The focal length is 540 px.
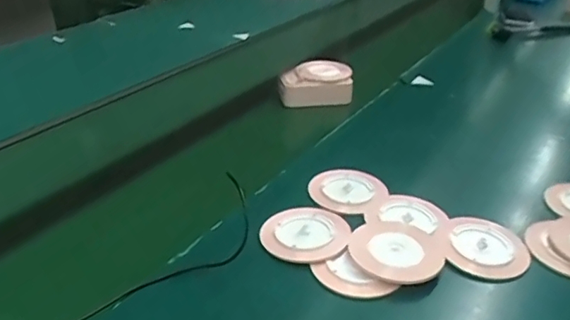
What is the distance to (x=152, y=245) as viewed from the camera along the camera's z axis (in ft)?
1.909

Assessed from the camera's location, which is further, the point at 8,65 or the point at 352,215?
the point at 8,65

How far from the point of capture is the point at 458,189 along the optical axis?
1.279 metres

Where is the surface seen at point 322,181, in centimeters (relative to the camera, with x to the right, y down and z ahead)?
(4.8, 2.9, 70.6)

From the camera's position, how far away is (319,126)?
951mm

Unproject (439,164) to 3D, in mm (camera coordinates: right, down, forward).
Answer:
(354, 10, 1236)

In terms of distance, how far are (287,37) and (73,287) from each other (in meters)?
0.906

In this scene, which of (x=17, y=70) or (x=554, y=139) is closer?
(x=554, y=139)

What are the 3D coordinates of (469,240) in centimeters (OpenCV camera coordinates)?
(20.7, 9.0, 60.6)

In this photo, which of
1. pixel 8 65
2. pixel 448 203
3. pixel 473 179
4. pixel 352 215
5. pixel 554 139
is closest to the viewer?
pixel 352 215

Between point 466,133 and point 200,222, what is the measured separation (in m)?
0.634

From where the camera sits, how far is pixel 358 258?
0.564 meters

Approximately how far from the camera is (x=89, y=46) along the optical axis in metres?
1.294

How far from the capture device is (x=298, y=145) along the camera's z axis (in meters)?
0.952

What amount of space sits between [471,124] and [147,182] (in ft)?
2.134

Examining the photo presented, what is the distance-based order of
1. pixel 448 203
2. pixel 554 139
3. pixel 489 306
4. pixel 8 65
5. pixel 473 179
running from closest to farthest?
pixel 489 306 < pixel 554 139 < pixel 8 65 < pixel 473 179 < pixel 448 203

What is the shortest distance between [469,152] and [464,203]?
232 millimetres

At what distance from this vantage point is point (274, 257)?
57.8 centimetres

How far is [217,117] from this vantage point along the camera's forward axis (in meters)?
0.846

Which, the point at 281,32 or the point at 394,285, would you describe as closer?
the point at 394,285

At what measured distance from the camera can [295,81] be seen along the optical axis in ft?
3.083

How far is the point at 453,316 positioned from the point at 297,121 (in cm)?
49.8

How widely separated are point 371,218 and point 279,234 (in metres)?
0.113
